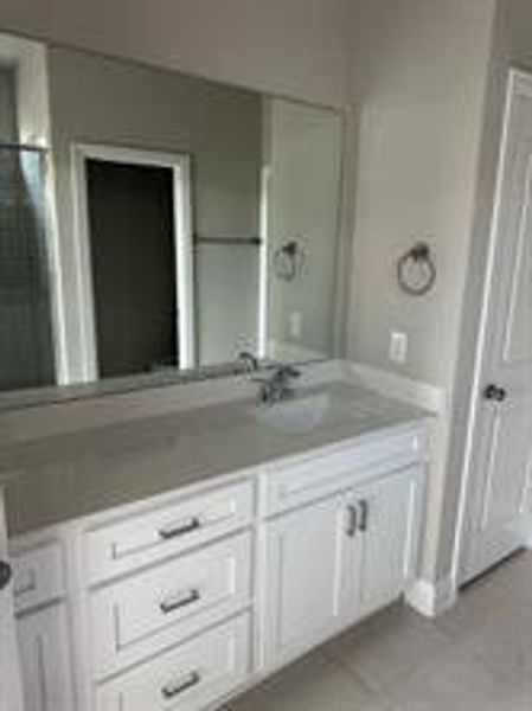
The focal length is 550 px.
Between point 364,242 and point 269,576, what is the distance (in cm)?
139

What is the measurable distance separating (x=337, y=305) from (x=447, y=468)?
84 centimetres

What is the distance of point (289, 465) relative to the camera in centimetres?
165

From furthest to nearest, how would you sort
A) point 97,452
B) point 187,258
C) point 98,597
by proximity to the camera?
point 187,258 > point 97,452 > point 98,597

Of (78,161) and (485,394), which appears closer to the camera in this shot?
(78,161)

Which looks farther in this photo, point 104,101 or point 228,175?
point 228,175

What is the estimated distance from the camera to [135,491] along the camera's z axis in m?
1.37

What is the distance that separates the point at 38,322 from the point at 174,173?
2.28ft

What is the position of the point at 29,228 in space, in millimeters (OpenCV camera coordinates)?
(-702, -377, 1623)

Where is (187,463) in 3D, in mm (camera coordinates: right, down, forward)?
(-219, 304, 1536)

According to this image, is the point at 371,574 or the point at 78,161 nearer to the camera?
the point at 78,161

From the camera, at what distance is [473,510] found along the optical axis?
2314 millimetres

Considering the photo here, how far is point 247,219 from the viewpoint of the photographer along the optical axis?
2.15 m

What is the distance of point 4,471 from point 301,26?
1857mm

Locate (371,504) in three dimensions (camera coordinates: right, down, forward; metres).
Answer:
(0.37, 0.52, 1.93)

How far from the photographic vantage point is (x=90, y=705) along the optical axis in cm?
138

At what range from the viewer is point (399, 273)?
2186 mm

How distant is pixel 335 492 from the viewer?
1.80m

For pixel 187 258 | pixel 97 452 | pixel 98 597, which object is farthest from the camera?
pixel 187 258

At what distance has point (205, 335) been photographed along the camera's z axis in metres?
2.09

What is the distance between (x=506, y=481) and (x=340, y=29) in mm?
2044

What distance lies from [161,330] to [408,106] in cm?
125

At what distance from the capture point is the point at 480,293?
6.65 feet
